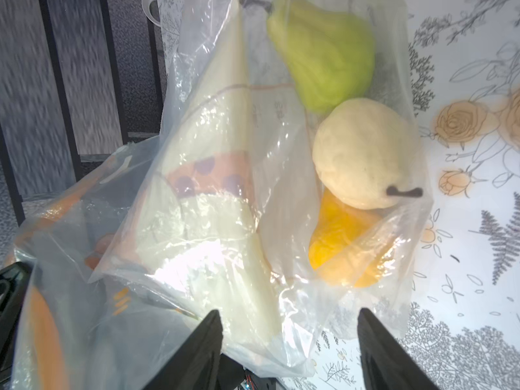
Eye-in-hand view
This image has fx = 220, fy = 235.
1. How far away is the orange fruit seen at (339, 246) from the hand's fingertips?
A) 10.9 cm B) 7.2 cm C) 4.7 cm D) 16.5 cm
B
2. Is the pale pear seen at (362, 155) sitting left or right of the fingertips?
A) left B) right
B
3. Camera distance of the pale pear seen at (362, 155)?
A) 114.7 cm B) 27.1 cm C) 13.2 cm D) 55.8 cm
C
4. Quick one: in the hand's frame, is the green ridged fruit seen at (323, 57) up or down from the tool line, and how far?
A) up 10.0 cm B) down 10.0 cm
A
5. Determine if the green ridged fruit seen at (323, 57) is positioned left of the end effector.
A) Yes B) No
B
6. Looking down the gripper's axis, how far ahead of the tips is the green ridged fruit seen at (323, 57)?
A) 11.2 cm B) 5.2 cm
A
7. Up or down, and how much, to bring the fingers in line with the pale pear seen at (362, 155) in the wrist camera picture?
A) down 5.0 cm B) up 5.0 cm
B
